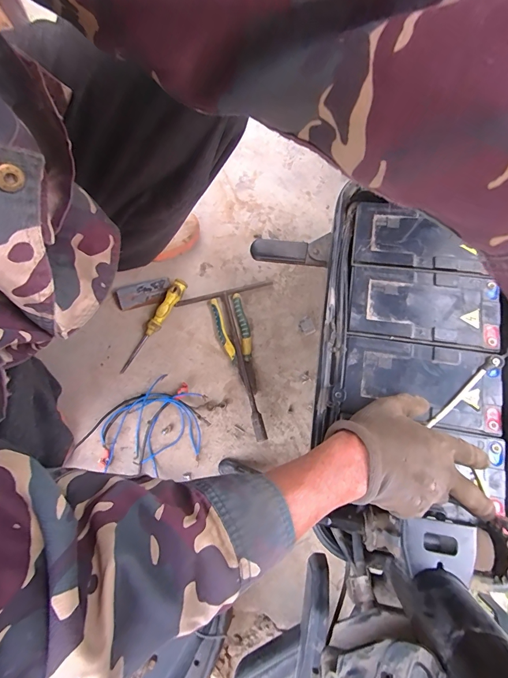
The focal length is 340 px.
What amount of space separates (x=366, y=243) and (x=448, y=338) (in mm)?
165

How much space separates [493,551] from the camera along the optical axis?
337 mm

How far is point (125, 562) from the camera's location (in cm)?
20.8

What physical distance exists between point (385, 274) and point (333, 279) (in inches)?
2.71

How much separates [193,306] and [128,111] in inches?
14.84

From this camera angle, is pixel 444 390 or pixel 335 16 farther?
pixel 444 390

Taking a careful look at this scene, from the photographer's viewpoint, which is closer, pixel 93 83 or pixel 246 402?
pixel 93 83

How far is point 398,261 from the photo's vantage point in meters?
0.461

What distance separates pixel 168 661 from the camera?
0.492 meters

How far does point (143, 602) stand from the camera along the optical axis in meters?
0.206

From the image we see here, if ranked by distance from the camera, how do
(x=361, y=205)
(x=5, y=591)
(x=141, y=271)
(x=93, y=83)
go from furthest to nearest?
(x=141, y=271) → (x=361, y=205) → (x=93, y=83) → (x=5, y=591)

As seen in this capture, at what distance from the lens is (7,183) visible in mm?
170

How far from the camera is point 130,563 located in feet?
0.686

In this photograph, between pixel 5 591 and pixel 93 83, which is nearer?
pixel 5 591

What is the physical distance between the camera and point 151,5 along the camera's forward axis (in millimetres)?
129

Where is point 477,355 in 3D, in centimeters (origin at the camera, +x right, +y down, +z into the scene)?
(27.4, 2.0, 41.7)

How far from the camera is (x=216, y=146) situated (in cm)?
35.2

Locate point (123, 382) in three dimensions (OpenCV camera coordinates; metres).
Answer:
(-0.241, 0.080, 0.628)

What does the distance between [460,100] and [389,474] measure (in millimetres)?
304

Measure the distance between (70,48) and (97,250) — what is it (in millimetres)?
165

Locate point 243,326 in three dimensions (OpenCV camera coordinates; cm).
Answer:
(-2.0, -2.4, 64.9)

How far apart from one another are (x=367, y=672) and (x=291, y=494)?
0.140 metres

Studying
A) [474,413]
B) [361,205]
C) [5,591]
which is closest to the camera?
[5,591]
